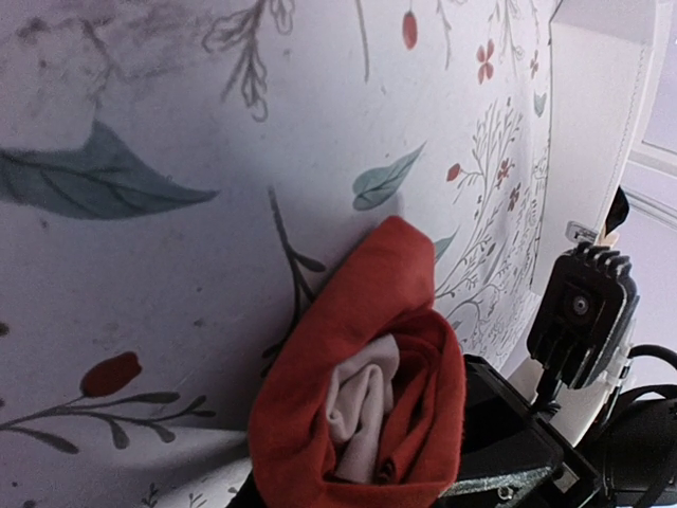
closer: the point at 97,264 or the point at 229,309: the point at 97,264
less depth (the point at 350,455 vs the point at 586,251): the point at 350,455
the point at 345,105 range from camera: 6.1 centimetres
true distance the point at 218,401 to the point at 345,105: 6.5 centimetres
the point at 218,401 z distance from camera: 7.0 centimetres
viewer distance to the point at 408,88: 7.2 centimetres
